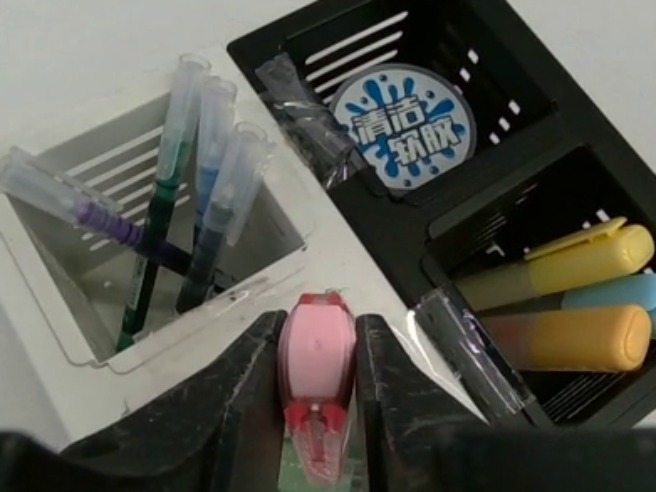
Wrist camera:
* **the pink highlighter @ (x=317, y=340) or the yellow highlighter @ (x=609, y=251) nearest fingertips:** pink highlighter
